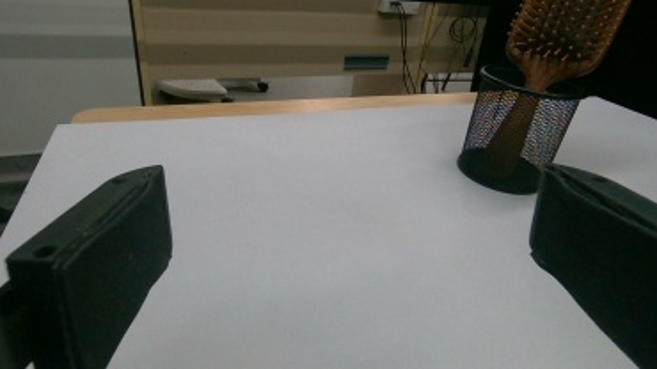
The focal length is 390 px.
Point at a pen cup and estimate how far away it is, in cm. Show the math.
Pixel: (521, 117)
Opposite edges: (504, 190), (531, 91)
Apparent size = √((531 − 504)² + (190 − 91)²) = 103 px
Physical size ≈ 9.3 cm
Depth = focal length × physical size / apparent size = 390 × 9.3 / 103 = 35.2 cm
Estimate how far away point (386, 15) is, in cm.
157.0
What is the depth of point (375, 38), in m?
1.61
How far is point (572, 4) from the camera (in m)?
0.34
